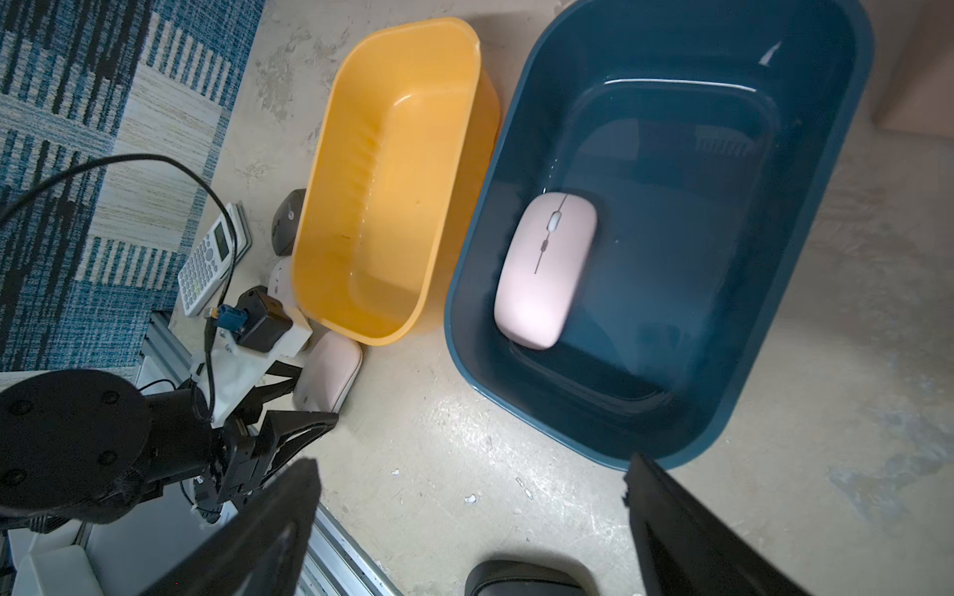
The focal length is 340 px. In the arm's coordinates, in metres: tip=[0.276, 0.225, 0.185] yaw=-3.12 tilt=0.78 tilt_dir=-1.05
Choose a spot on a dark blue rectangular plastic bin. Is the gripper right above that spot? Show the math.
Dark blue rectangular plastic bin: at (722, 258)
Where the gripper would land: (554, 430)
Offset right in the image ≈ 0.099 m
Offset up in the image ≈ 0.096 m
Image right, in the arm's axes = (cos(yaw), sin(yaw)) = (cos(-3.12), sin(-3.12)) = (-1.000, -0.022)
Image up, in the arm's axes = (-sin(yaw), cos(yaw)) = (0.022, -1.000)
Move = offset right × image right + offset up × image up = 0.099 × (-1.000, -0.022) + 0.096 × (0.022, -1.000) = (-0.097, -0.098) m
Target = tip + move = (0.276, 0.225) + (-0.097, -0.098) = (0.179, 0.127) m
Distance to move = √((-0.097)² + (-0.098)²) = 0.138 m
Lined up (within 0.02 m)? 0.138 ≥ 0.02, so no
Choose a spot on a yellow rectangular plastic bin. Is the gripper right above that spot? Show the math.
Yellow rectangular plastic bin: at (393, 170)
Where the gripper would land: (554, 430)
Offset right in the image ≈ -0.169 m
Offset up in the image ≈ 0.223 m
Image right, in the arm's axes = (cos(yaw), sin(yaw)) = (cos(-3.12), sin(-3.12)) = (-1.000, -0.022)
Image up, in the arm's axes = (-sin(yaw), cos(yaw)) = (0.022, -1.000)
Move = offset right × image right + offset up × image up = -0.169 × (-1.000, -0.022) + 0.223 × (0.022, -1.000) = (0.174, -0.219) m
Target = tip + move = (0.276, 0.225) + (0.174, -0.219) = (0.450, 0.006) m
Distance to move = √(0.174² + (-0.219)²) = 0.280 m
Lined up (within 0.02 m)? 0.280 ≥ 0.02, so no
